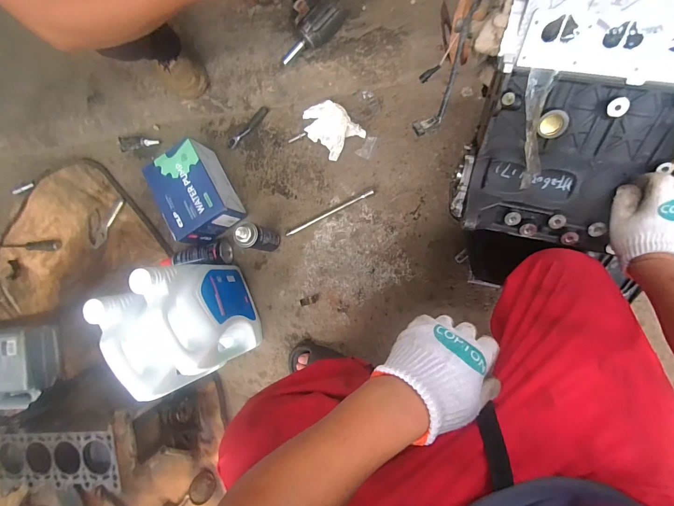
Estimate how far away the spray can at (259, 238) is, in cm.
77.8
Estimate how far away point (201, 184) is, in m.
0.784
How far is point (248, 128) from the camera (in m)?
0.884
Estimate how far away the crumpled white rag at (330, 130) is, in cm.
82.4
